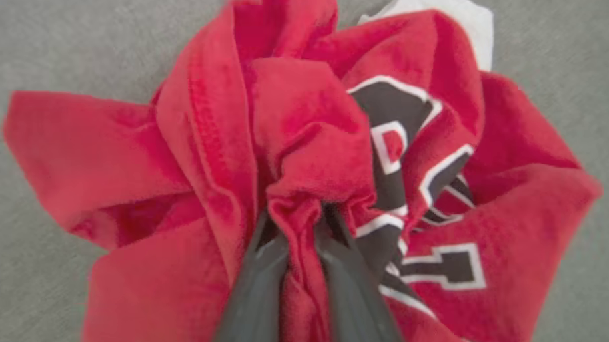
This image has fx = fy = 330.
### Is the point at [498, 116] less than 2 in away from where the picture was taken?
no

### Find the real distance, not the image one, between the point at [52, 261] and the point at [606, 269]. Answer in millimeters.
Roughly 295 mm in a straight line.

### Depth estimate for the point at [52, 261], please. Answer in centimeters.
About 15.4 cm from the camera.

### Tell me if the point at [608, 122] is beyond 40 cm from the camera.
no

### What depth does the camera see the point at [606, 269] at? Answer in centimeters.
I'd say 18.6 cm.

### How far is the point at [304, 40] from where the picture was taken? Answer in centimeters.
11.6 cm.

